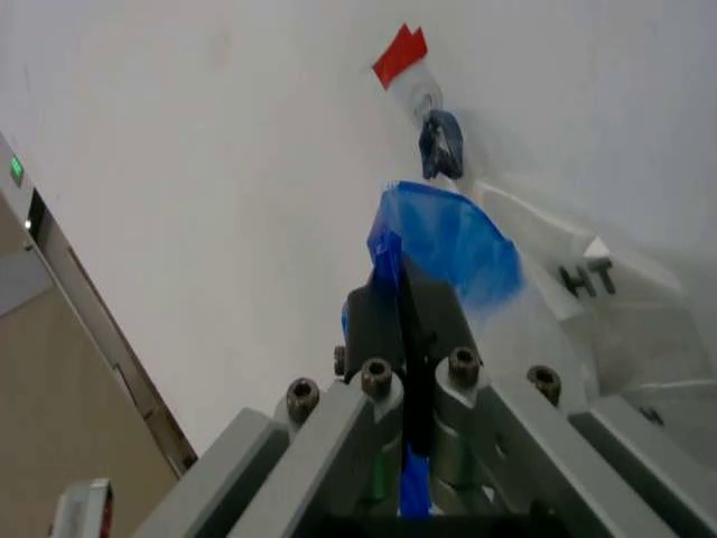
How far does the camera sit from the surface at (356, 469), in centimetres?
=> 8 centimetres
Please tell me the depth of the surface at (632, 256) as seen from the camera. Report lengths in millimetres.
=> 407 millimetres
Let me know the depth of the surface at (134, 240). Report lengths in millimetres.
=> 771 millimetres
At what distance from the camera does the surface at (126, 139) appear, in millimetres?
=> 691 millimetres
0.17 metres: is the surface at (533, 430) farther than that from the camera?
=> No
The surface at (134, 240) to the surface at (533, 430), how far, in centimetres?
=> 87 centimetres
